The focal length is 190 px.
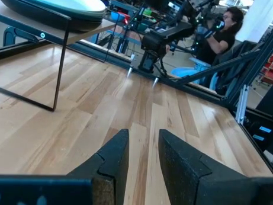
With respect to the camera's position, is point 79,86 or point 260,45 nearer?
point 79,86

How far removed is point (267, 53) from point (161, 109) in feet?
1.411

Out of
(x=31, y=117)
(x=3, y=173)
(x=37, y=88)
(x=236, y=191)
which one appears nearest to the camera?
(x=236, y=191)

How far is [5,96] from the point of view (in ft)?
1.182

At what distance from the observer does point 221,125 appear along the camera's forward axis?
616 mm

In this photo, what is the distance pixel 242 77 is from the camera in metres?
0.724

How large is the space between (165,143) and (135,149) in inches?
11.27

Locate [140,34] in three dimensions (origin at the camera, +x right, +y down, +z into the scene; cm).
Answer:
(3.0, -61.0, 173.5)

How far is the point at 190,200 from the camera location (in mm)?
67

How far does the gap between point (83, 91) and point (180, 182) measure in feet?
1.468

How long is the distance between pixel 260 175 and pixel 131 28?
160.3 centimetres

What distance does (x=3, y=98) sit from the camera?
352 millimetres

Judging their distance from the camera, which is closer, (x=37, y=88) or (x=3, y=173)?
(x=3, y=173)

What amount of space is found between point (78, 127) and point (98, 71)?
31.7 centimetres

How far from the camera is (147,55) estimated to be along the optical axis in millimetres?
731

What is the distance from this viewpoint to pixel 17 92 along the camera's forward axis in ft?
1.263

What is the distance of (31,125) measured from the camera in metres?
0.321

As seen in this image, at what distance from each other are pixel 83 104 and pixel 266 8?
4556mm

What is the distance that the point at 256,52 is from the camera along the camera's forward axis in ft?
2.209

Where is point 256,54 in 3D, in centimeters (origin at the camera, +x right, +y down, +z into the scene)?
(41.3, -16.6, 67.4)

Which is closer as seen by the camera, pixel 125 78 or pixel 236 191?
pixel 236 191

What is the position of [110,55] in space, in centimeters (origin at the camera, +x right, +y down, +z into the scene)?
(-10.5, -18.5, 76.3)

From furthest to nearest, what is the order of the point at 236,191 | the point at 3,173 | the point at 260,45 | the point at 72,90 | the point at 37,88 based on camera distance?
the point at 260,45, the point at 72,90, the point at 37,88, the point at 3,173, the point at 236,191
